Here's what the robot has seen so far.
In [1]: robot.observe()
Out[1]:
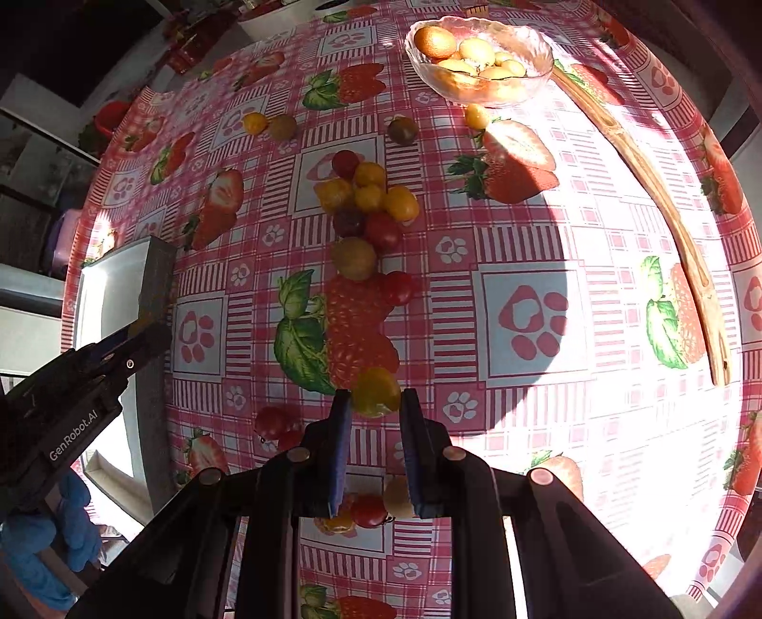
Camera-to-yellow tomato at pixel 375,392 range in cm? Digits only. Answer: 11.3
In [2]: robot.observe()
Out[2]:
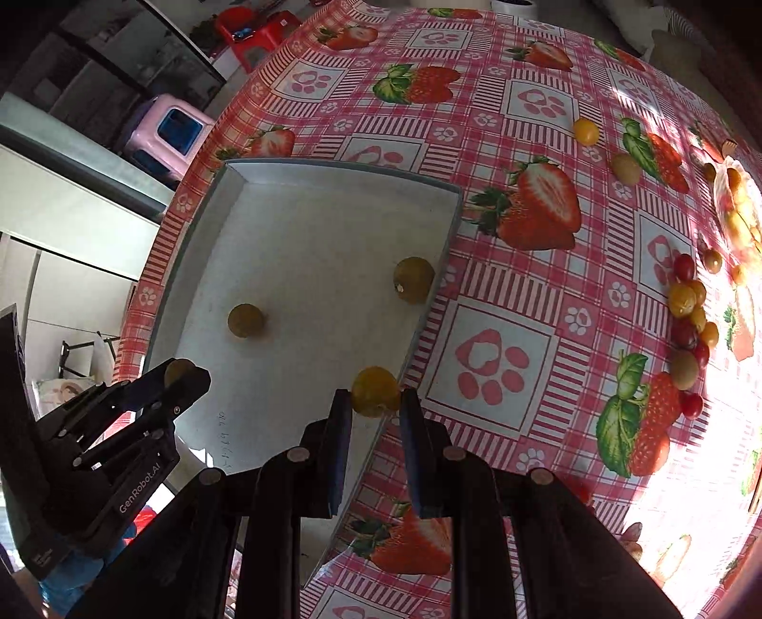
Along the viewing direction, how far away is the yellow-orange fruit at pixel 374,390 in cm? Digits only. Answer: 11.3
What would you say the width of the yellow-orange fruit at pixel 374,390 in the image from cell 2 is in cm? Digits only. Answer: 2.0
